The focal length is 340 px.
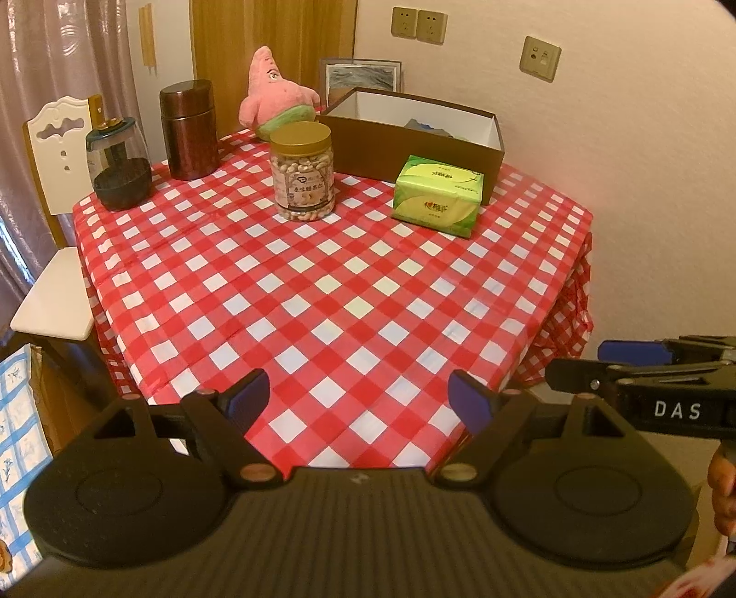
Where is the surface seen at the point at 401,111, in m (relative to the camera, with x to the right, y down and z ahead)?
(0.103, -0.434, 0.742)

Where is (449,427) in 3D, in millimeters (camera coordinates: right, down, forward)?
(91, 136, 317)

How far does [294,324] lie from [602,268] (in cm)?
74.3

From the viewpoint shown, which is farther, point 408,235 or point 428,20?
point 428,20

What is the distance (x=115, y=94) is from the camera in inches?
40.07

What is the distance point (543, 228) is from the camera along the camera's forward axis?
57.7cm

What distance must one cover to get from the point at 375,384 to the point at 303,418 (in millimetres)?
83

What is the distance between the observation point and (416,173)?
50.4 cm

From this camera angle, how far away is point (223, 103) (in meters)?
0.70

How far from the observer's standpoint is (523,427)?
0.08 metres

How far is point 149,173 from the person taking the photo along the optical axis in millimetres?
547

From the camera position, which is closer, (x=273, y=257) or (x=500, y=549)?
(x=500, y=549)

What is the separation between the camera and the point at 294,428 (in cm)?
31.0

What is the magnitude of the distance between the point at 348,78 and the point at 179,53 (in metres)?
0.46

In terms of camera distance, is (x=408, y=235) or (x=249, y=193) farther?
(x=249, y=193)

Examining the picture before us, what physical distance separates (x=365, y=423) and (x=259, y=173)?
523 mm

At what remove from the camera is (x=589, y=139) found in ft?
1.87

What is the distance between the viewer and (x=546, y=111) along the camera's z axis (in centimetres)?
60.8

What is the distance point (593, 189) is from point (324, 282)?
641mm

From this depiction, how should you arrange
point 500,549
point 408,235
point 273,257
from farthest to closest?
point 408,235 → point 273,257 → point 500,549

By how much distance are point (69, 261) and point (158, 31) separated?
0.81 m

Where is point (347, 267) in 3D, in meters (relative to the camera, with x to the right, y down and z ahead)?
(-0.015, -0.032, 0.475)

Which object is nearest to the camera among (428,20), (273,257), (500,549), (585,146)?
(500,549)
